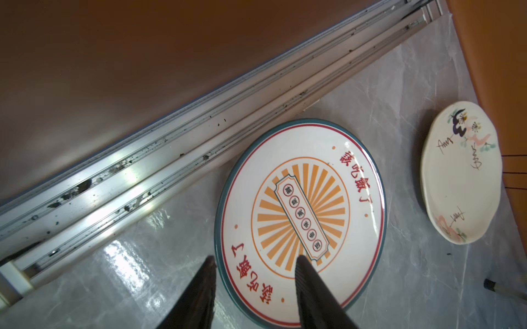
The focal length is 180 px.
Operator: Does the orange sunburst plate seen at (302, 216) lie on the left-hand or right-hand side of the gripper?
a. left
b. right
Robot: b.
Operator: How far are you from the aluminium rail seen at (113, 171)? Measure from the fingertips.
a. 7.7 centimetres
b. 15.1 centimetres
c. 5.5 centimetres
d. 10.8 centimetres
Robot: b.
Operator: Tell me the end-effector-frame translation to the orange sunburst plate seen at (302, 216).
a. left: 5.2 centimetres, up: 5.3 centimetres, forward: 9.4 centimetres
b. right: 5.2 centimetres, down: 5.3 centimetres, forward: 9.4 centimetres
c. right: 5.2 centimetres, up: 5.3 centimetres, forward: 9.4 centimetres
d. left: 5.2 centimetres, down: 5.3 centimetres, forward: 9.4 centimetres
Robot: b.
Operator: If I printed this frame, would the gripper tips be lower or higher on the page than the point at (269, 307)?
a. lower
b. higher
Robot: b.
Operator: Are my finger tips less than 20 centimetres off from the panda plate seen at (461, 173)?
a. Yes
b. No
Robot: b.
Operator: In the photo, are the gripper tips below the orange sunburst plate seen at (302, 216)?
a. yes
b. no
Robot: a.
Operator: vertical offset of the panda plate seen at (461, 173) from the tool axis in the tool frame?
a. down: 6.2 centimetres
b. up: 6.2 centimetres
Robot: a.
